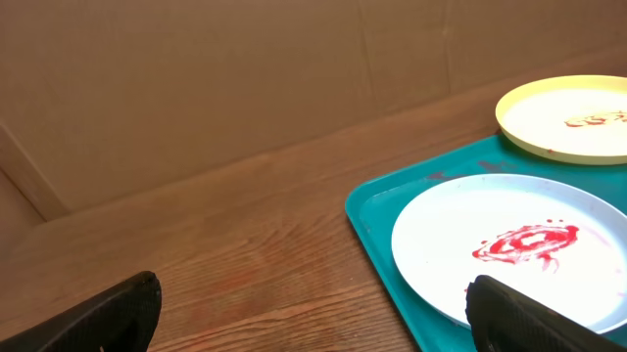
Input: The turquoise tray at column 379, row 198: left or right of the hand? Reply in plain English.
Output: Relative to the gripper, the turquoise tray at column 379, row 198 is on the right.
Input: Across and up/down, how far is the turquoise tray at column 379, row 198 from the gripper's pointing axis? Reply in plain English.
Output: The in-plane displacement from the gripper axis to the turquoise tray at column 379, row 198 amounts to 8.0 centimeters right and 12.6 centimeters down.
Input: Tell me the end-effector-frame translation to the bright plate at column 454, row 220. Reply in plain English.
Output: The fingertips will meet the bright plate at column 454, row 220 after a gripper-frame move of 14.3 centimeters right, 11.0 centimeters down and 20.1 centimeters forward.
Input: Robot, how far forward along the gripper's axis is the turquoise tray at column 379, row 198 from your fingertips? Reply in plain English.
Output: The fingertips would draw level with the turquoise tray at column 379, row 198 after a forward move of 27.3 centimeters.
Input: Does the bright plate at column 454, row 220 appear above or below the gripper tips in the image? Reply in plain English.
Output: The bright plate at column 454, row 220 appears above the gripper tips in the image.
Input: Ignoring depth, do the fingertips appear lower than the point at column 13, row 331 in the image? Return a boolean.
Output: False.
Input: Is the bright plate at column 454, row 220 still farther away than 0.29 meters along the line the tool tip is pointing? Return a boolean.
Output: False
